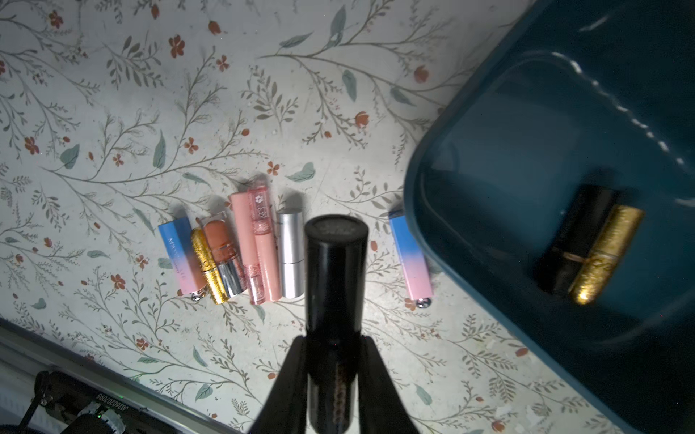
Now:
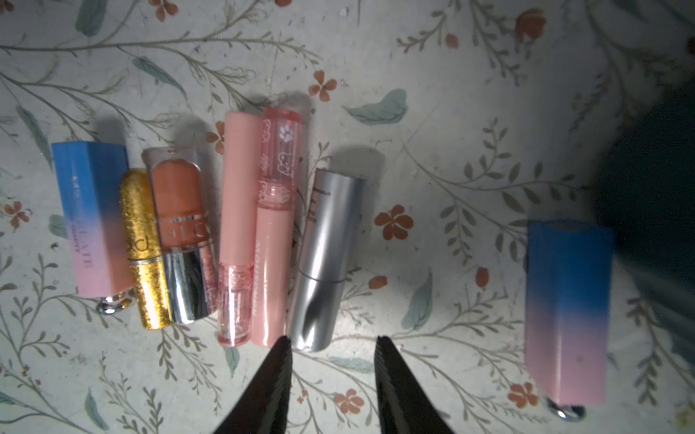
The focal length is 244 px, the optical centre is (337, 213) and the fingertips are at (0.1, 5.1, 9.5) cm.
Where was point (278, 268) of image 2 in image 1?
[271, 261]
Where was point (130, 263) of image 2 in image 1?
[202, 273]
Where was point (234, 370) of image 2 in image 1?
[264, 320]
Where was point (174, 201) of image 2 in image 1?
[216, 240]
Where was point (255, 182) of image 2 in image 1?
[250, 223]
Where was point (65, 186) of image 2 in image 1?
[167, 243]
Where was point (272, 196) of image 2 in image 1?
[259, 228]
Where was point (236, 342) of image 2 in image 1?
[258, 302]
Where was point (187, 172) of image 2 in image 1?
[219, 225]
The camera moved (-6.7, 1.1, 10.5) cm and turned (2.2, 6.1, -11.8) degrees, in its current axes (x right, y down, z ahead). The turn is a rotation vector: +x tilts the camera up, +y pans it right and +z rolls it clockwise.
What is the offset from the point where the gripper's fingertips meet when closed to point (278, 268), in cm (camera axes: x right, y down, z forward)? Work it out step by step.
In image 1: (271, 261)
Lens distortion: small
With the camera's turn undone = (271, 261) rotated by (-2.2, -6.1, 11.8) degrees = (232, 255)
Shift in x = 232 - 278 = -46 px
Pixels from centre = 232 - 337 = -105 px
Depth = (focal length × move right - pixels from centre × move ahead) / shift = (244 × (-6.7) - (-105) × 10.5) / (-46) = (-1634.8 - (-1102.5)) / (-46) = -532.3 / (-46) = 11.6 cm
Right of the camera ≈ -2.8 cm
Down from the camera ≈ 2.4 cm
Offset = (right, down, depth) - fingertips = (-2.8, 2.4, 11.6) - (0.1, 5.1, 9.5) = (-2.9, -2.7, 2.1) cm
If I closed now, would that point be between the fingertips? no
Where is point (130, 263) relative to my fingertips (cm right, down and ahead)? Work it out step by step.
In image 1: (202, 273)
Lens distortion: small, but non-square pixels can throw off triangulation
Estimated depth ≈ 11.5 cm
Right of the camera ≈ -9.8 cm
Down from the camera ≈ 2.2 cm
Offset = (right, down, depth) - fingertips = (-9.8, 2.2, 11.5) - (0.1, 5.1, 9.5) = (-9.9, -2.9, 2.0) cm
If I closed now, would that point be between the fingertips? no
